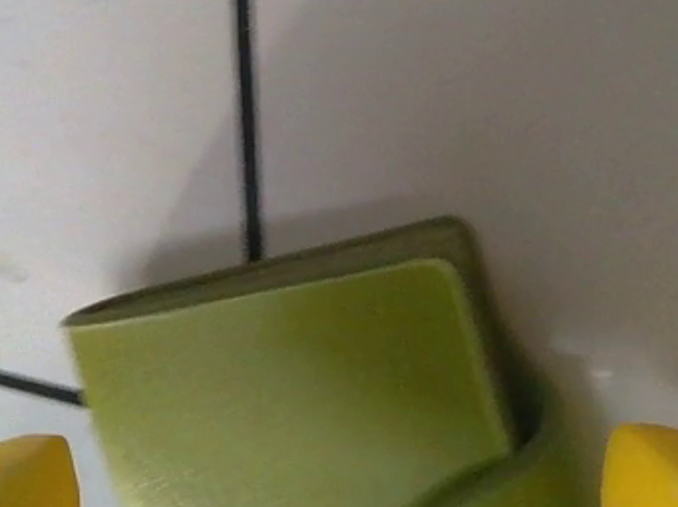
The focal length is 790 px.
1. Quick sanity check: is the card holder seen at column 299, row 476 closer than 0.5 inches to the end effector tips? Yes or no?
No.
